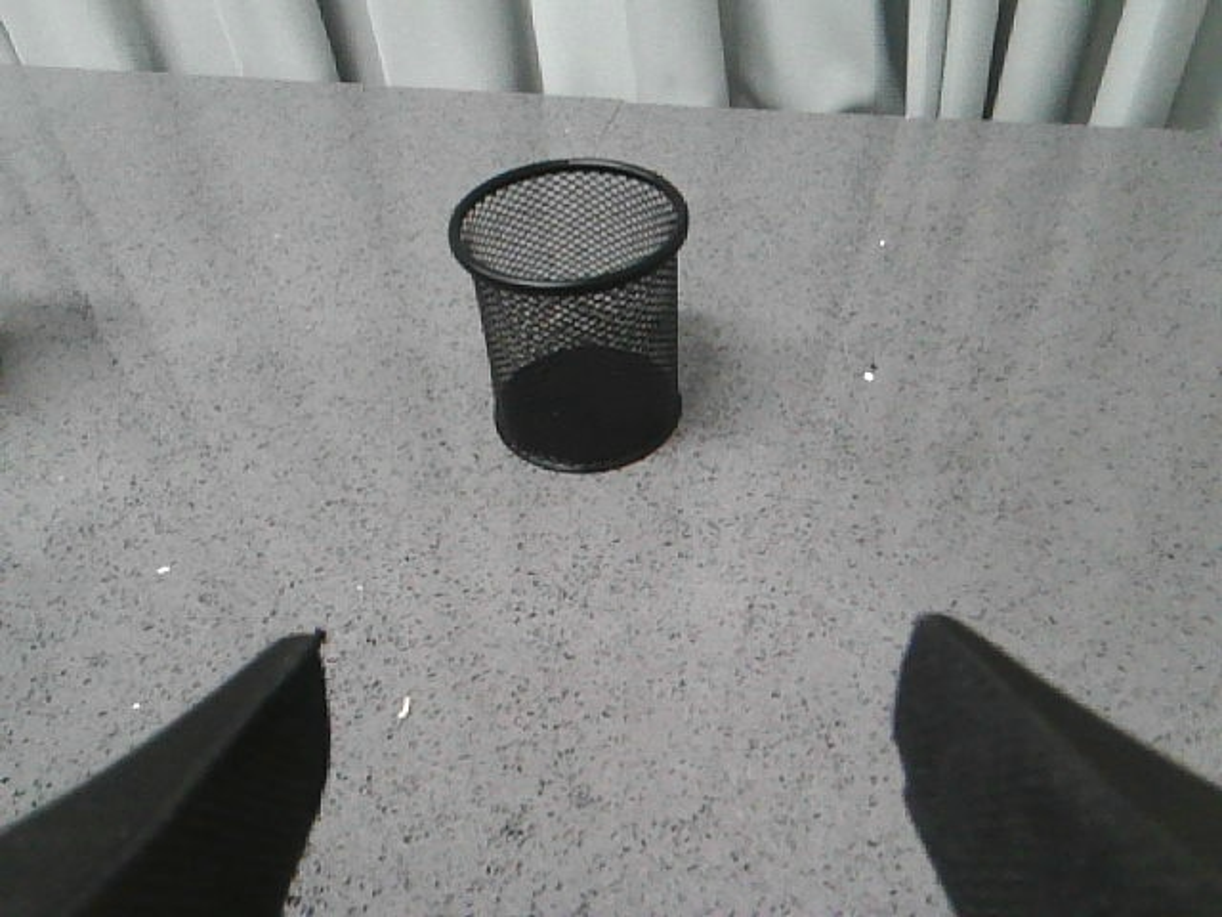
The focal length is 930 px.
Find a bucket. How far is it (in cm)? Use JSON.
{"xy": [573, 316], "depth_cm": 32.8}
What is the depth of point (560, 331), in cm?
33.4
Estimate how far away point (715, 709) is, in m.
0.305
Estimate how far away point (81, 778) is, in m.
0.299
